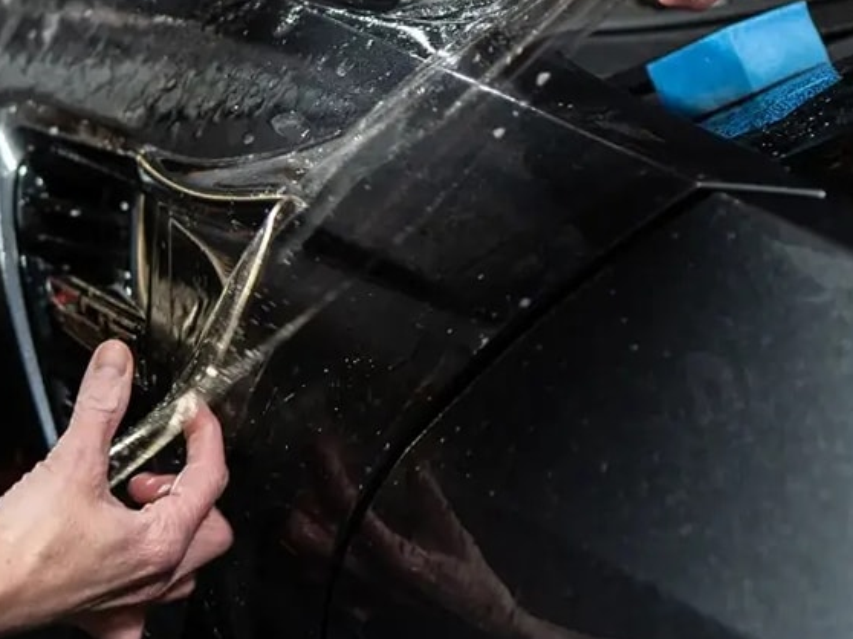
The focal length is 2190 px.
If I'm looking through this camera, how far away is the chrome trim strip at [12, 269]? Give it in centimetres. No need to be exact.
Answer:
133 centimetres
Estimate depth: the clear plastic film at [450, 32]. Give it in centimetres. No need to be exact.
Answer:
120 centimetres
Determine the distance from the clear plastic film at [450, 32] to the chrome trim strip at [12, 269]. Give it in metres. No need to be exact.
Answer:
0.32 metres
